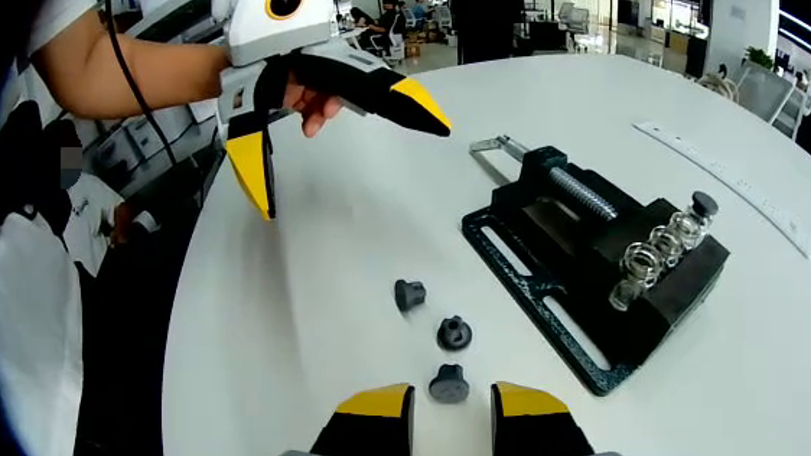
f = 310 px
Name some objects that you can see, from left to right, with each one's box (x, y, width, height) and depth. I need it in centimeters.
- office chair: [369, 32, 37, 31], 378.1 cm
- small black rubber plug: [394, 279, 32, 33], 16.7 cm
- small black rubber plug: [429, 364, 41, 40], 12.8 cm
- office chair: [433, 6, 19, 27], 443.4 cm
- small black rubber plug: [437, 316, 35, 35], 15.0 cm
- office chair: [560, 6, 29, 45], 387.3 cm
- small black rubber plug: [693, 190, 26, 28], 12.5 cm

